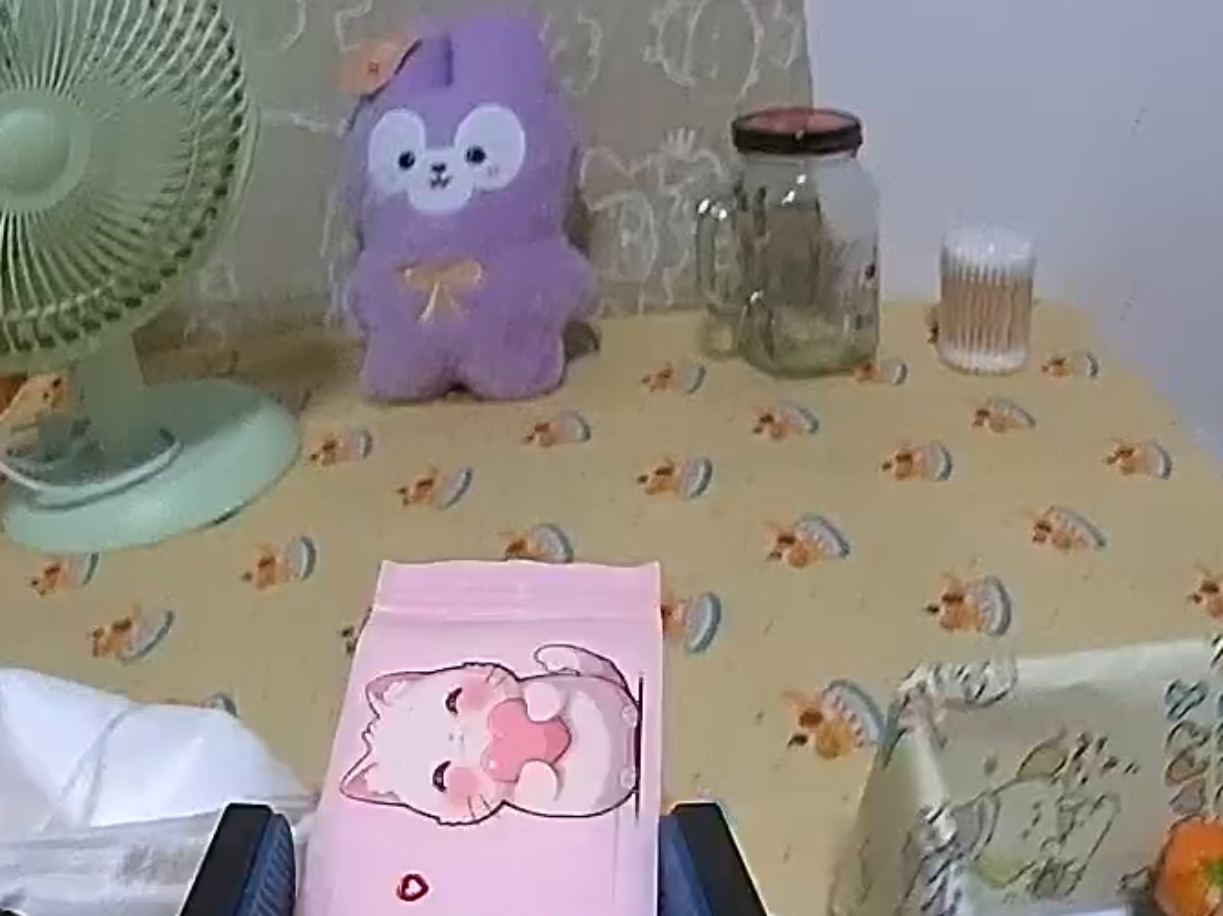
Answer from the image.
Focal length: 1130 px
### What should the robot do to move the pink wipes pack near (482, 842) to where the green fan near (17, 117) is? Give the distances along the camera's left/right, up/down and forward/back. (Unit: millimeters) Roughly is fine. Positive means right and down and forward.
-180, -204, 277

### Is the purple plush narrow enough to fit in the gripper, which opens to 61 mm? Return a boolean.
false

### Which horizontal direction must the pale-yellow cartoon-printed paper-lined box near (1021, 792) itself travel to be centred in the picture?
left

